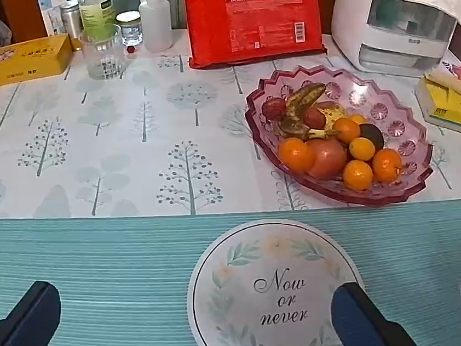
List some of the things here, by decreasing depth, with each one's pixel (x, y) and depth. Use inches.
small glass jar: [129, 22], 25.3 in
clear glass cup: [105, 58], 22.8 in
pink glass fruit bowl: [398, 125], 17.6 in
orange fruit: [346, 130], 16.0 in
orange fruit: [362, 148], 15.4 in
orange fruit: [358, 175], 15.3 in
orange fruit: [294, 152], 15.1 in
orange fruit: [386, 163], 15.1 in

